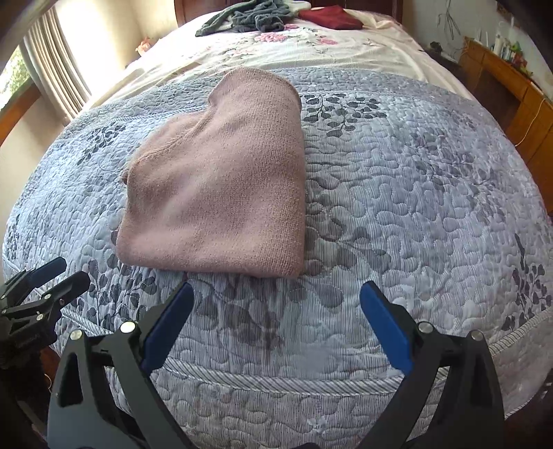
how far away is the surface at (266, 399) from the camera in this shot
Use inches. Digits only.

5.3

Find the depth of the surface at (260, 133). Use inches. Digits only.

7.1

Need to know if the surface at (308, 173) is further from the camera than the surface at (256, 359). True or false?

True.

